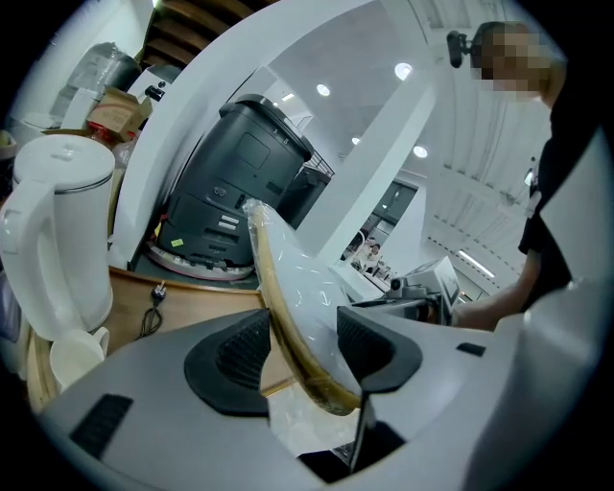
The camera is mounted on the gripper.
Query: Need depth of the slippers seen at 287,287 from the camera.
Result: 10.3 cm
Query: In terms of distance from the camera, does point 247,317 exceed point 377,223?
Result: no
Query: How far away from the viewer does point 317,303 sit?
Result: 10.6 cm
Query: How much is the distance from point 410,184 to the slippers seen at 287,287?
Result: 716.5 cm
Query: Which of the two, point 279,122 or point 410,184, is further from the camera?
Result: point 410,184
